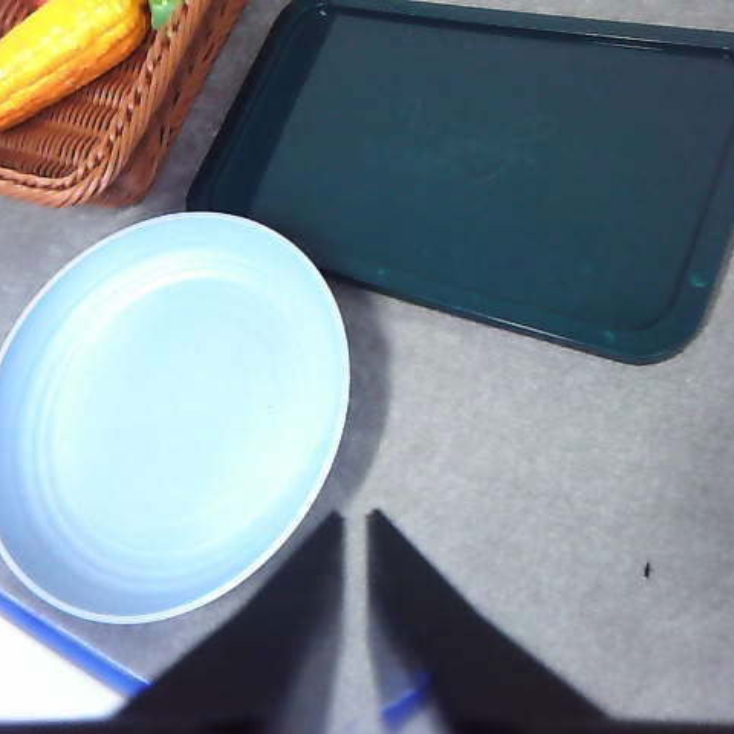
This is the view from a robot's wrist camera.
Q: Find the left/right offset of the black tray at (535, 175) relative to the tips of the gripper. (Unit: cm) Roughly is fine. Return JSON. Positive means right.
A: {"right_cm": 9}
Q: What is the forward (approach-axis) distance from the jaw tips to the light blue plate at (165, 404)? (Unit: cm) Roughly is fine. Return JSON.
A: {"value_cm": 22}
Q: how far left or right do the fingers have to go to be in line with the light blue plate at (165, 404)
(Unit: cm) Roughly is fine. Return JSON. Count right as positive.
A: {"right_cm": -10}
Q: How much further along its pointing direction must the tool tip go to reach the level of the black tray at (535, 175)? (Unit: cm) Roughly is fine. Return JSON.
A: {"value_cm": 23}
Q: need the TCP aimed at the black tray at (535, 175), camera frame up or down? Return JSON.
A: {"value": "up"}
